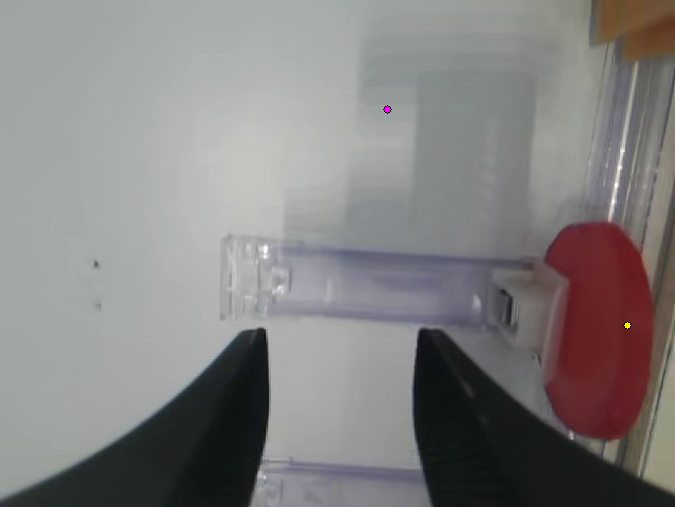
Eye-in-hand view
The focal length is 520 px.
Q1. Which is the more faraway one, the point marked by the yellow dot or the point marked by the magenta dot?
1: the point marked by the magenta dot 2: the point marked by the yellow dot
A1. 1

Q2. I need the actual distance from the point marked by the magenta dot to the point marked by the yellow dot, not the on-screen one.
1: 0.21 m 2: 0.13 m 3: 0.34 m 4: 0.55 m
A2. 2

